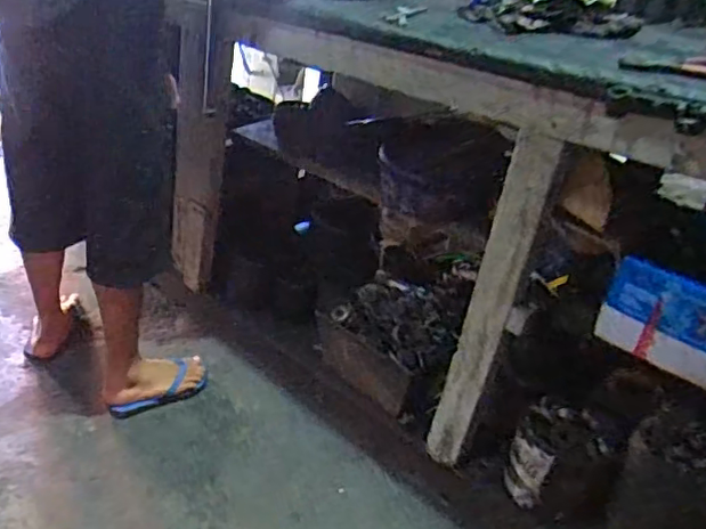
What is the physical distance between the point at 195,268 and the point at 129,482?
60.0cm

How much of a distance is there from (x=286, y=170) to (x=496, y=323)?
685 mm

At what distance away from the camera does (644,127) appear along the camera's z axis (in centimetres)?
88.5

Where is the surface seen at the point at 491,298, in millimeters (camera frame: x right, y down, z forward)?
(214, 53, 1127)

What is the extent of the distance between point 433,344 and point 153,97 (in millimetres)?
727

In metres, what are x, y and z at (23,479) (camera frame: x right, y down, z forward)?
(-0.621, 0.408, 1.156)

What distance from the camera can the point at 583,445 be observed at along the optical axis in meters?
1.147

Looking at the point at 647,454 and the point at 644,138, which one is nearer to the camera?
the point at 644,138

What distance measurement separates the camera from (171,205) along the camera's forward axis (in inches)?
63.67

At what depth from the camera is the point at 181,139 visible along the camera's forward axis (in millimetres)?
1545

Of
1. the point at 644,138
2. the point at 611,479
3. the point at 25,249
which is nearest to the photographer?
the point at 644,138

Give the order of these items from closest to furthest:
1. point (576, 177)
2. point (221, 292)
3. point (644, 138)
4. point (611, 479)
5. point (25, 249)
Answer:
point (644, 138)
point (576, 177)
point (611, 479)
point (25, 249)
point (221, 292)

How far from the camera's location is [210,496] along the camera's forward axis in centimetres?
119.9

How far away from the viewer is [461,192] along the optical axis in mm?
1389

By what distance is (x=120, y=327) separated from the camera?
1.288 m

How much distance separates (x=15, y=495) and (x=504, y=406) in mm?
892

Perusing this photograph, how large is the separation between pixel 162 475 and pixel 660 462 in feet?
2.712

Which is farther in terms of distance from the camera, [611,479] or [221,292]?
[221,292]

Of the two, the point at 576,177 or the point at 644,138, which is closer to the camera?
the point at 644,138

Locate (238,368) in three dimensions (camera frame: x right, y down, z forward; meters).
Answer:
(-0.279, 0.251, 1.556)

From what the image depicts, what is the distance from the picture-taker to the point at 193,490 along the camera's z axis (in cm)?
119.8

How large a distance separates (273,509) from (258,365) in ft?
1.408

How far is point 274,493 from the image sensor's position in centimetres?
125.2
